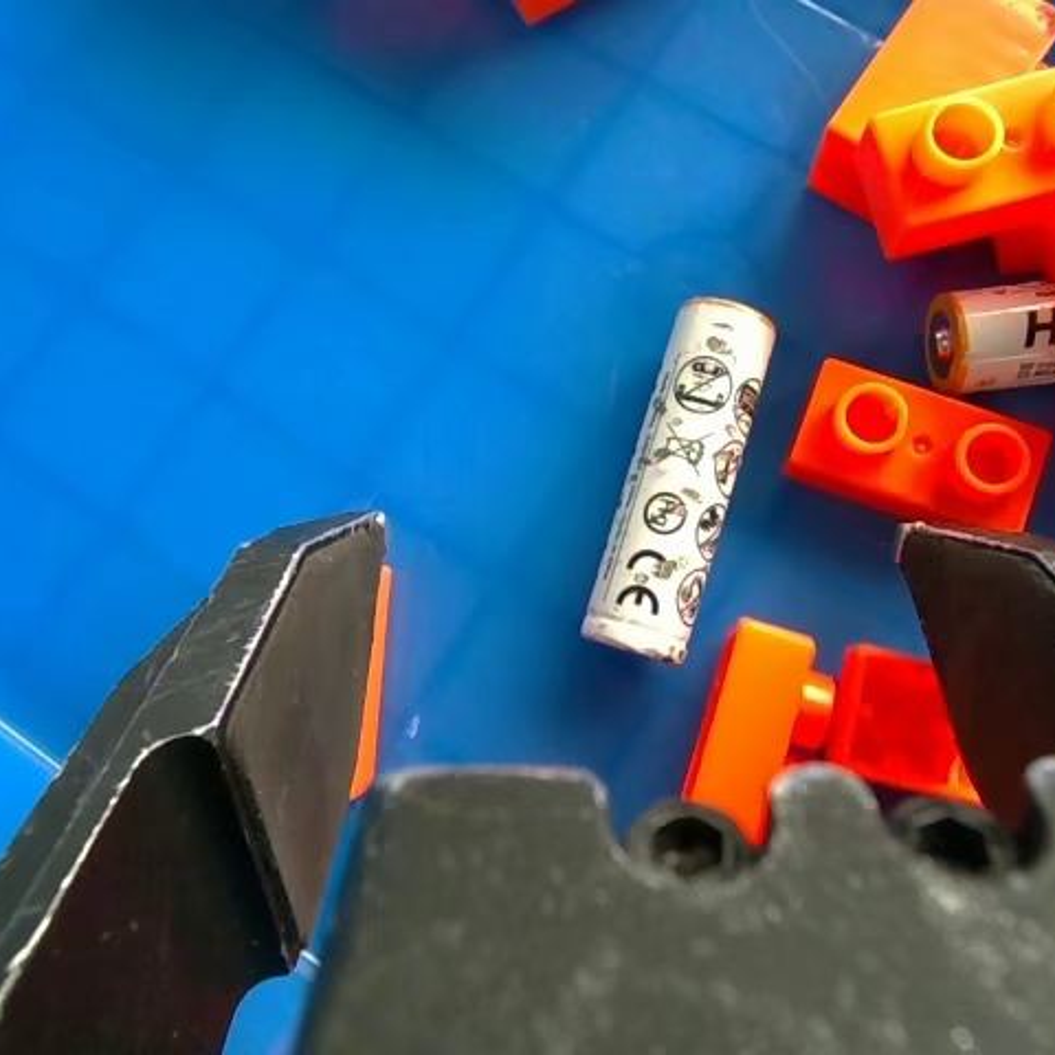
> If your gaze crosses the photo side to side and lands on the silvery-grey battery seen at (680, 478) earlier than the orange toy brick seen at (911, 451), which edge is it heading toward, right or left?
right
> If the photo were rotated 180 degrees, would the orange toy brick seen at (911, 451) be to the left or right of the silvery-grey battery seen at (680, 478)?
left
